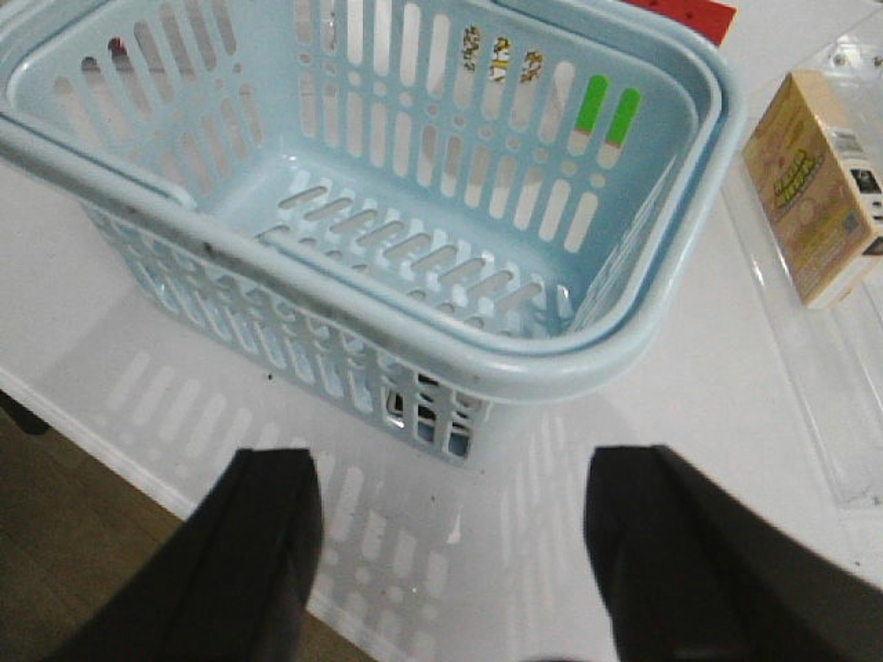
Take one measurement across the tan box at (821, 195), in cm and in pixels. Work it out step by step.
Real size ≈ 15.5 cm
Opposite edges: (779, 89), (857, 284)
Apparent size = √((857 − 779)² + (284 − 89)²) = 210 px
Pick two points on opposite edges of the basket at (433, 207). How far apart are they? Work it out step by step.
Real size ≈ 28.4 cm
Opposite edges: (101, 231), (697, 231)
Apparent size = 697 − 101 = 596 px
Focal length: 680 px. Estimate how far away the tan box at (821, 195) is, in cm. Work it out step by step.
Distance = focal length × real size ÷ apparent size = 680 × 15.5 ÷ 210 = 50.2 cm
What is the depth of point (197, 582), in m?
0.082
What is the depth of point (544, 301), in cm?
45.9
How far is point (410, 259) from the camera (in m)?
0.470
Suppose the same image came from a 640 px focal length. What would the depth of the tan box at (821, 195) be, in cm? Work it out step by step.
Distance = focal length × real size ÷ apparent size = 640 × 15.5 ÷ 210 = 47.2 cm
